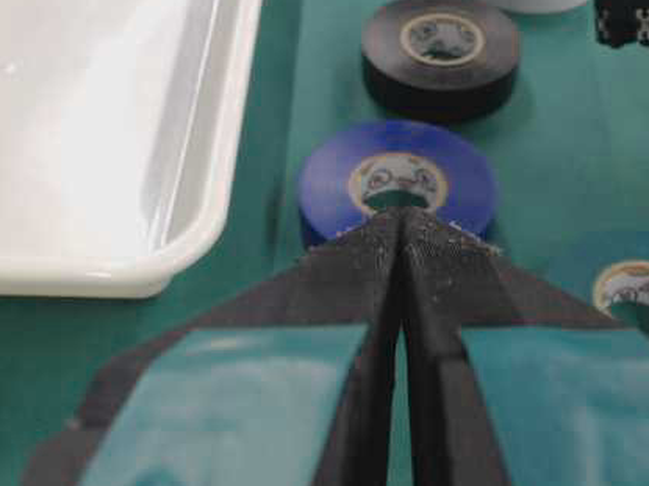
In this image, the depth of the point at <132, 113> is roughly 427 millimeters.
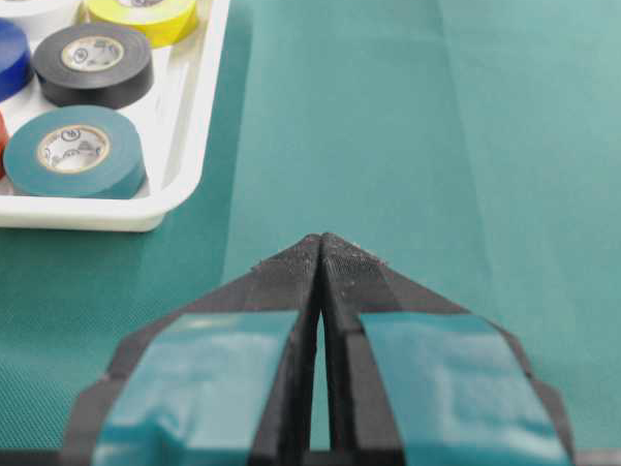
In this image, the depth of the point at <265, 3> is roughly 419 millimeters.
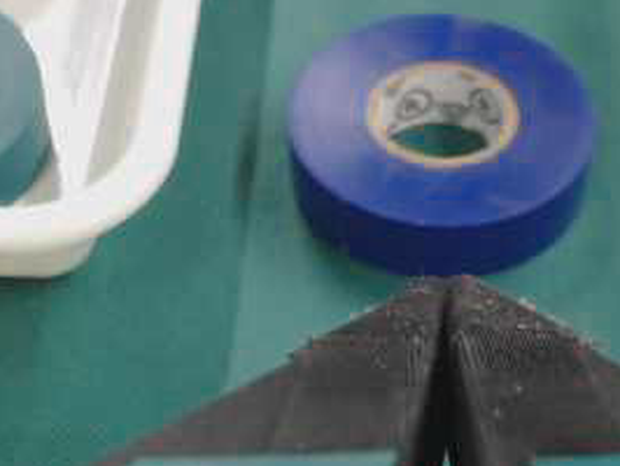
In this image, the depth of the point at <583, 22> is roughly 346 millimeters.
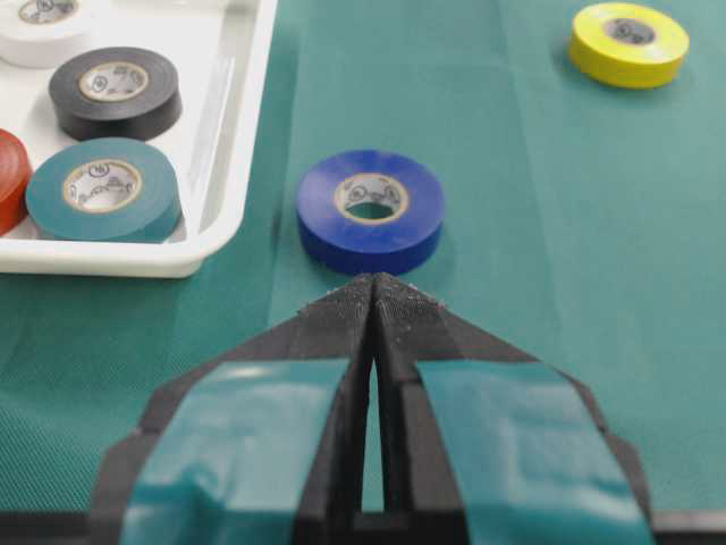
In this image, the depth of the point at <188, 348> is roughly 267 millimeters.
